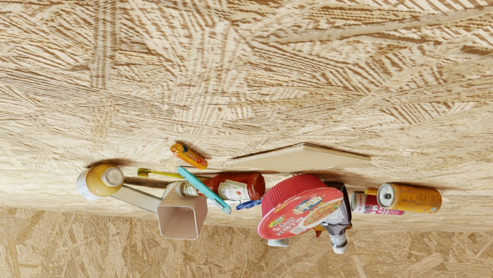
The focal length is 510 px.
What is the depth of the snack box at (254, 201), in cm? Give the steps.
Opposite edges: (241, 203), (263, 194)
True span across the view ≈ 6.8 cm
Span in pixels = √((263 − 241)² + (203 − 194)²) = 24 px
Distance from the camera = focal length × true span / span in pixels = 510 × 6.8 / 24 = 144.5 cm
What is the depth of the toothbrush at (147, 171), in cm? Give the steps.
Opposite edges: (137, 174), (208, 177)
True span across the view ≈ 16.0 cm
Span in pixels = √((208 − 137)² + (177 − 174)²) = 71 px
Distance from the camera = focal length × true span / span in pixels = 510 × 16.0 / 71 = 114.9 cm
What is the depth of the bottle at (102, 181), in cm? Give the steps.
Opposite edges: (76, 181), (123, 181)
True span across the view ≈ 9.6 cm
Span in pixels = 123 − 76 = 47 px
Distance from the camera = focal length × true span / span in pixels = 510 × 9.6 / 47 = 104.2 cm
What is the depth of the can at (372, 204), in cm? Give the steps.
Opposite edges: (351, 208), (403, 211)
True span across the view ≈ 13.5 cm
Span in pixels = √((403 − 351)² + (211 − 208)²) = 52 px
Distance from the camera = focal length × true span / span in pixels = 510 × 13.5 / 52 = 132.4 cm
